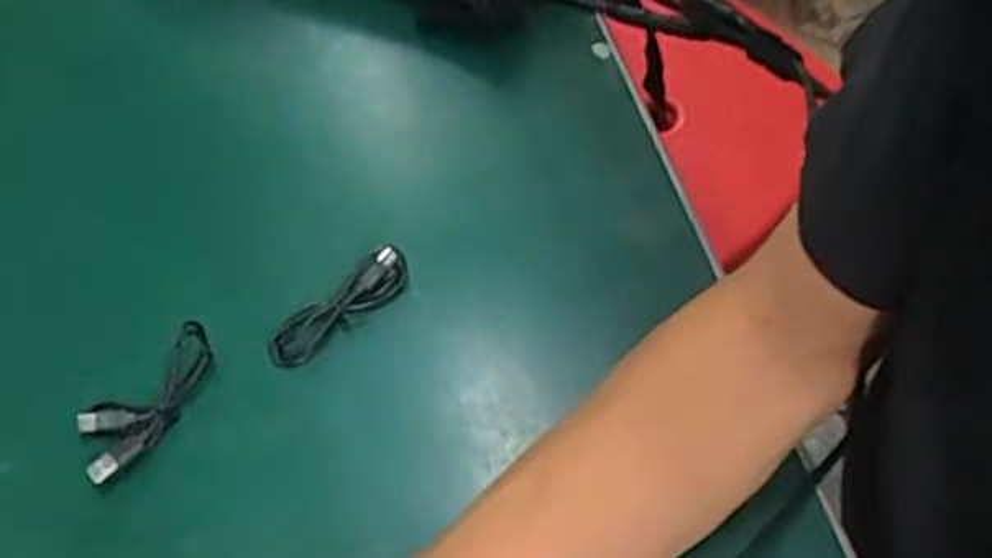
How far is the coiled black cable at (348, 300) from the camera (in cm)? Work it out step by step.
Edges: (271, 362), (405, 258)
Real size ≈ 8.2 cm
Apparent size = √((405 − 271)² + (362 − 258)²) = 170 px
Focal length ≈ 1040 px
Depth = focal length × real size / apparent size = 1040 × 8.2 / 170 = 50.2 cm
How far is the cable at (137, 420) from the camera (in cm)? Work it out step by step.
Edges: (84, 469), (213, 358)
Real size ≈ 7.9 cm
Apparent size = √((213 − 84)² + (469 − 358)²) = 170 px
Depth = focal length × real size / apparent size = 1040 × 7.9 / 170 = 48.3 cm
